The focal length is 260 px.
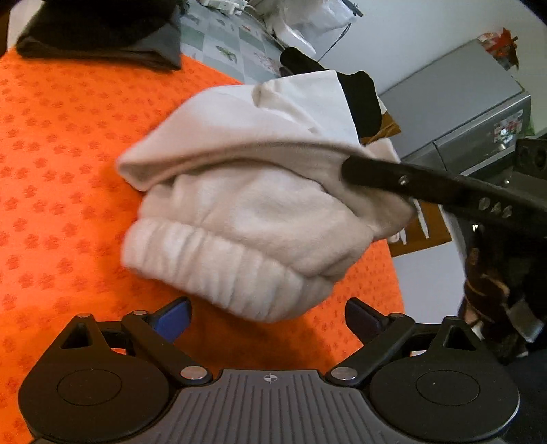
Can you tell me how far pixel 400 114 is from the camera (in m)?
1.288

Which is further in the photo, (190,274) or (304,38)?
(304,38)

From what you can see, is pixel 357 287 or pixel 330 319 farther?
pixel 357 287

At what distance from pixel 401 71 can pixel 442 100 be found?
12.67 inches

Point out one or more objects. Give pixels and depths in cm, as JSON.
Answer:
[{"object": "white sweatshirt", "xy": [252, 204], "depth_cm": 14.5}, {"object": "orange mat", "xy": [61, 163], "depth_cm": 15.9}]

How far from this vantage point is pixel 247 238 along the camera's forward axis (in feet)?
0.462

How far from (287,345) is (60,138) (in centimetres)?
30.7

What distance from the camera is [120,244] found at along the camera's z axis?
0.593 ft

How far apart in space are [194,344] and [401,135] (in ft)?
5.069

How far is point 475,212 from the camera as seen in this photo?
9.7 cm

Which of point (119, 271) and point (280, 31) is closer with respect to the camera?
point (119, 271)

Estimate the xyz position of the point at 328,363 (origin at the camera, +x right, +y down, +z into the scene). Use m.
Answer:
(0.071, 0.151, 0.284)

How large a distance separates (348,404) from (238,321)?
0.623 ft

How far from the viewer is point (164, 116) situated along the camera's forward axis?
26.1 centimetres

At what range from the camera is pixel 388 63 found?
113.2cm

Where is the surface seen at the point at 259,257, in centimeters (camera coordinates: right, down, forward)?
(-0.6, 0.9, 14.1)

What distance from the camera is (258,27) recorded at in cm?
68.1

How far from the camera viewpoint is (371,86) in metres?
0.561
